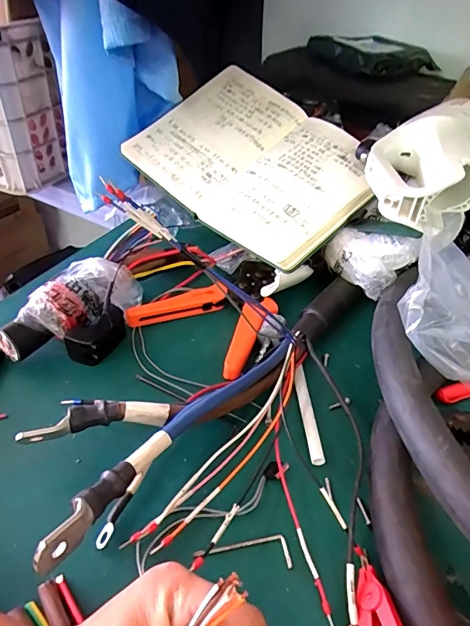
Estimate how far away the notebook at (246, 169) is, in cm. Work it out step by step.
Edges: (182, 101), (338, 229)
Physical span ≈ 25.1 cm
Span in the image = √((338 − 182)² + (229 − 101)²) = 202 px
Focal length ≈ 420 px
Depth = focal length × physical span / span in the image = 420 × 25.1 / 202 = 52.2 cm
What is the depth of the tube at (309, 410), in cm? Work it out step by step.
Edges: (297, 367), (320, 466)
Physical span ≈ 8.7 cm
Span in the image = √((320 − 297)² + (466 − 367)²) = 102 px
Depth = focal length × physical span / span in the image = 420 × 8.7 / 102 = 35.8 cm
